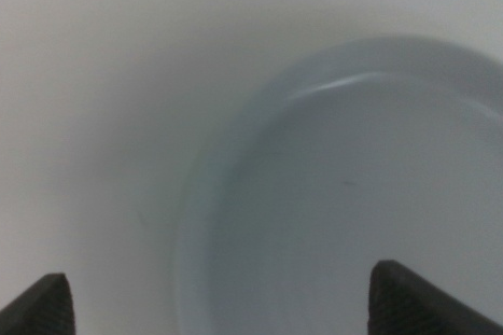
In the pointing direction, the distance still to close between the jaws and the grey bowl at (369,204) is 8.8 centimetres.
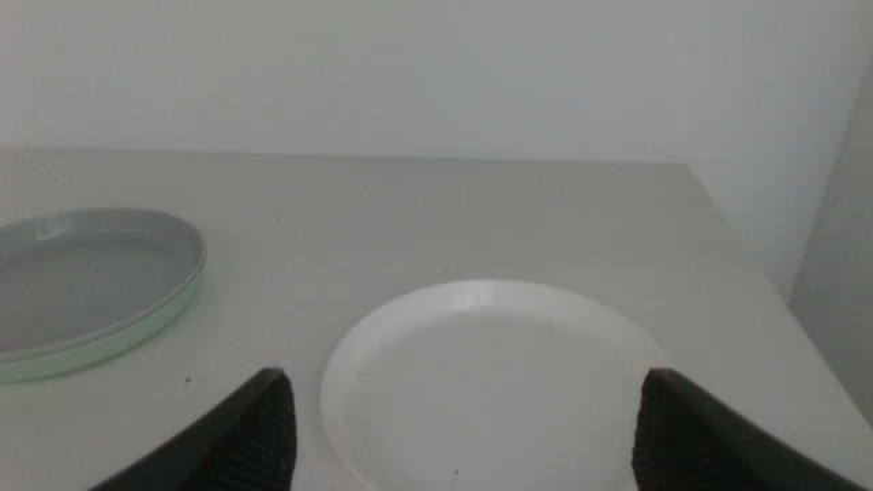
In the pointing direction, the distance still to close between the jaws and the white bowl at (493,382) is 19.7 centimetres.
